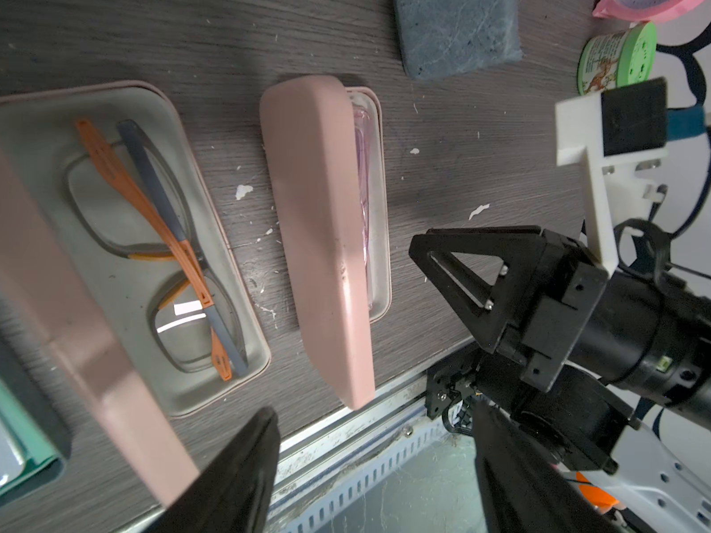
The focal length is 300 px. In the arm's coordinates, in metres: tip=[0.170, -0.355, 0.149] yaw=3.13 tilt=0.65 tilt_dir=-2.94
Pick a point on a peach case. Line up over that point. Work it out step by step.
Peach case: at (29, 134)
Going straight down, the gripper lands at: (248, 285)
Offset right in the image ~ -0.077 m
Offset up in the image ~ 0.085 m
Image right, in the arm's axes = (cos(yaw), sin(yaw)) = (cos(3.13), sin(3.13)) = (-1.000, 0.012)
Image up, in the arm's axes = (-sin(yaw), cos(yaw)) = (-0.012, -1.000)
Move = offset right * image right + offset up * image up = -0.077 * (-1.000, 0.012) + 0.085 * (-0.012, -1.000) = (0.076, -0.086) m
Goal = tip + move = (0.170, -0.355) + (0.076, -0.086) = (0.246, -0.441) m
Length of the move = sqrt(0.076**2 + (-0.086)**2) = 0.115 m
Lined up to begin with (within 0.02 m)? 0.115 >= 0.02, so no
